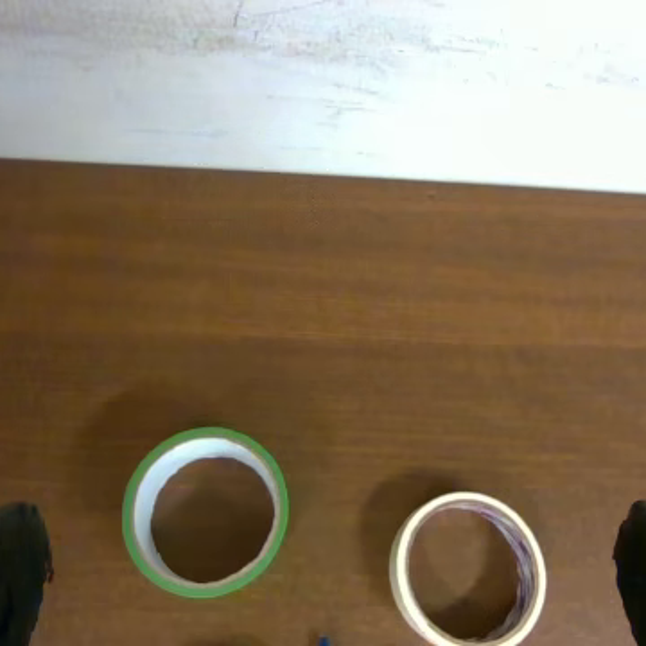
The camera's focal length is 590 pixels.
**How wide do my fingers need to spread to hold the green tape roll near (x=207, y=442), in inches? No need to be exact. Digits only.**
3

